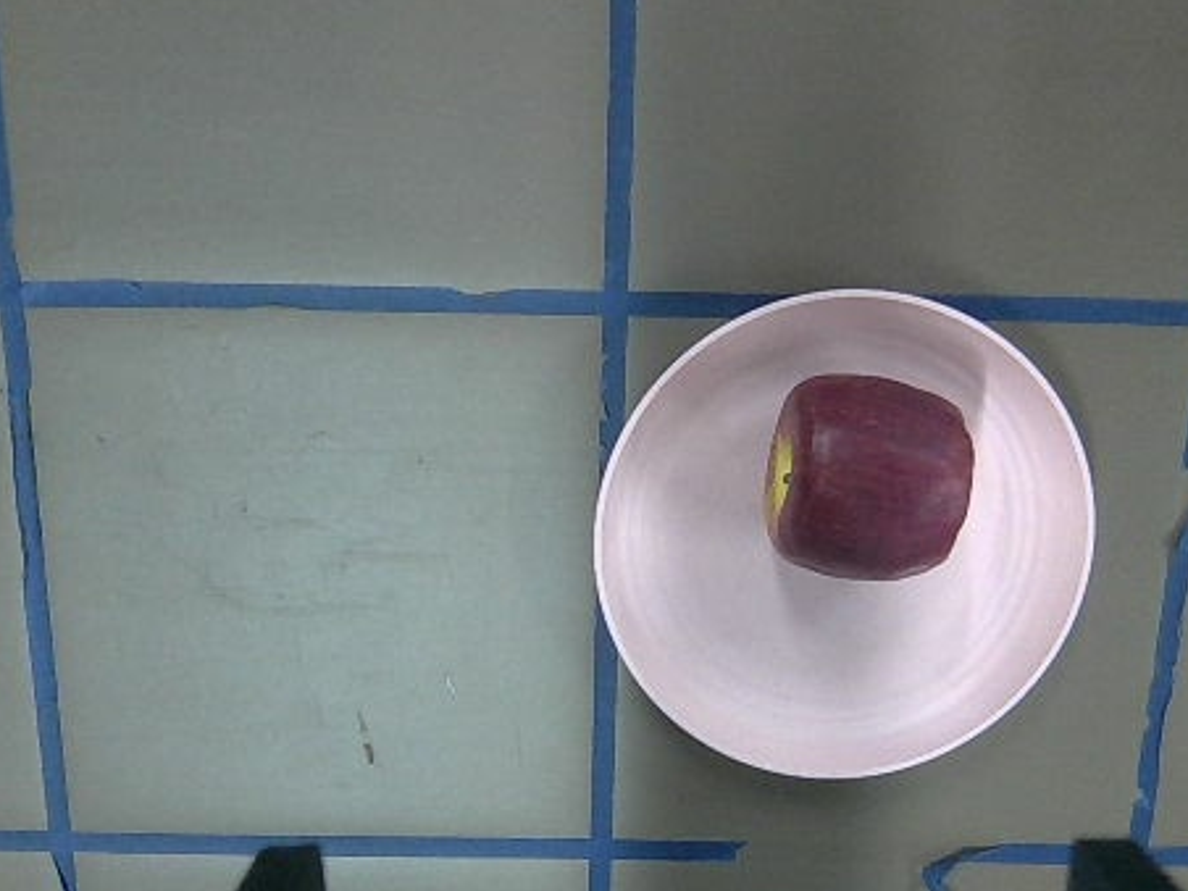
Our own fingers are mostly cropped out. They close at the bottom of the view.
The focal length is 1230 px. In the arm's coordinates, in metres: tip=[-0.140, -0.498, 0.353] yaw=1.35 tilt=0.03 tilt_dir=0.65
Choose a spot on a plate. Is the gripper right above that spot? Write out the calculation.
Plate: pixel (813, 676)
Spot straight below the gripper: (632, 479)
Offset right in the image ≈ 0.076 m
Offset up in the image ≈ -0.087 m
Image right, in the arm's axes = (cos(yaw), sin(yaw)) = (cos(1.35), sin(1.35)) = (0.219, 0.976)
Image up, in the arm's axes = (-sin(yaw), cos(yaw)) = (-0.976, 0.219)
Move = offset right · image right + offset up · image up = 0.076 · (0.219, 0.976) + (-0.087) · (-0.976, 0.219) = (0.102, 0.055) m
New position = tip + move = (-0.140, -0.498) + (0.102, 0.055) = (-0.038, -0.443) m
Length of the move = √(0.102² + 0.055²) = 0.116 m
Lined up (within 0.02 m)? 0.116 ≥ 0.02, so no
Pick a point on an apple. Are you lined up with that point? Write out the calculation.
Apple: pixel (873, 453)
Spot straight below the gripper: (632, 479)
Offset right in the image ≈ 0.082 m
Offset up in the image ≈ 0.017 m
Image right, in the arm's axes = (cos(yaw), sin(yaw)) = (cos(1.35), sin(1.35)) = (0.219, 0.976)
Image up, in the arm's axes = (-sin(yaw), cos(yaw)) = (-0.976, 0.219)
Move = offset right · image right + offset up · image up = 0.082 · (0.219, 0.976) + 0.017 · (-0.976, 0.219) = (0.001, 0.084) m
New position = tip + move = (-0.140, -0.498) + (0.001, 0.084) = (-0.139, -0.414) m
Length of the move = √(0.001² + 0.084²) = 0.084 m
Lined up (within 0.02 m)? 0.084 ≥ 0.02, so no
